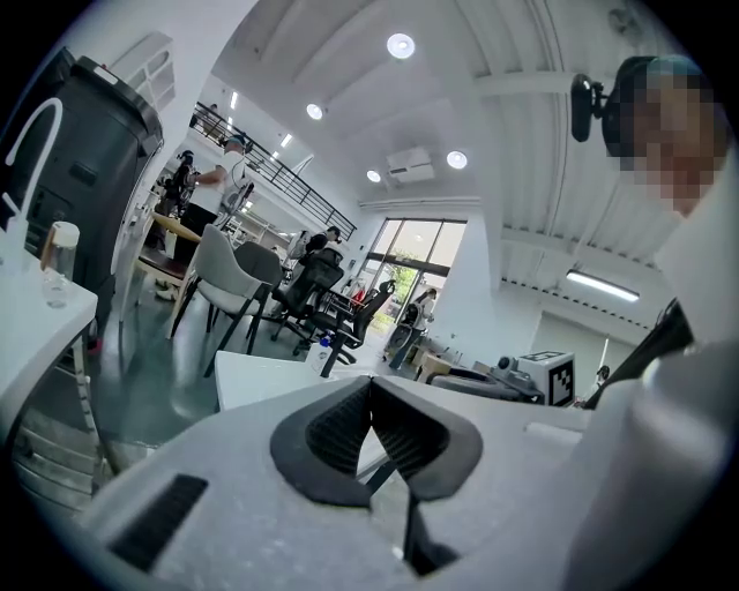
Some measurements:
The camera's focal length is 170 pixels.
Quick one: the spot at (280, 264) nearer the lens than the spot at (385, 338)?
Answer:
yes
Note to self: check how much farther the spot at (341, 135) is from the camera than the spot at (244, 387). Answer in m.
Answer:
4.17
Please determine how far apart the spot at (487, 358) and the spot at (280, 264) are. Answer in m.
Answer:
4.06
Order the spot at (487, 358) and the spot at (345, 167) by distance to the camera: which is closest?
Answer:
spot at (487, 358)
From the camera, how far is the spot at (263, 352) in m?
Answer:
1.35
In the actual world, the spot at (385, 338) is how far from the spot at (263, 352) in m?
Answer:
3.71
